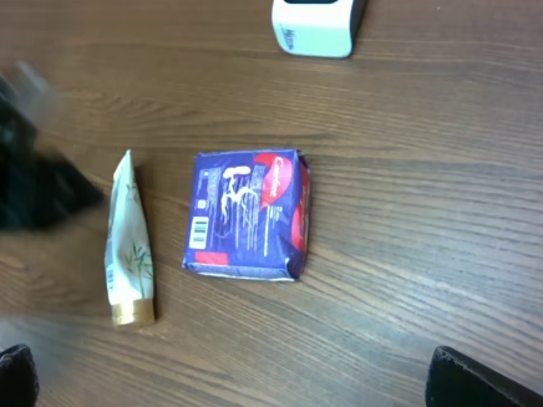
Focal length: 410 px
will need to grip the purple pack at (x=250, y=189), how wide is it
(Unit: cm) Looks like 12.3 cm.
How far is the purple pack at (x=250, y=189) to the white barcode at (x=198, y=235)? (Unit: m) Straight line: 0.074 m.
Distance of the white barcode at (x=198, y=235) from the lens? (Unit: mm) Somewhere near 423 mm.
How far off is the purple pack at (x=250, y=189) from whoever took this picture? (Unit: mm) That's 402 mm.
